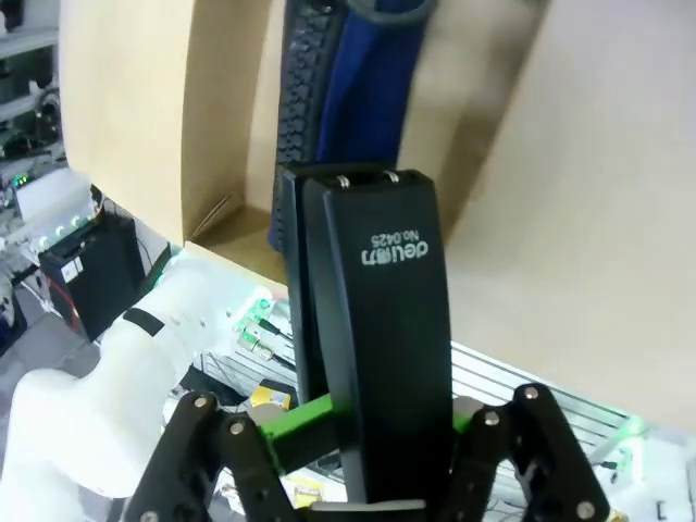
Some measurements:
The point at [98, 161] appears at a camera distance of 30.3 cm.
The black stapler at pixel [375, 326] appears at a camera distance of 9.1 cm.
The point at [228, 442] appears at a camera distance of 10.5 cm.
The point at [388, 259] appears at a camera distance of 9.1 cm.
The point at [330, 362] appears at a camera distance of 10.4 cm.
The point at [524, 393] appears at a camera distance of 11.2 cm.
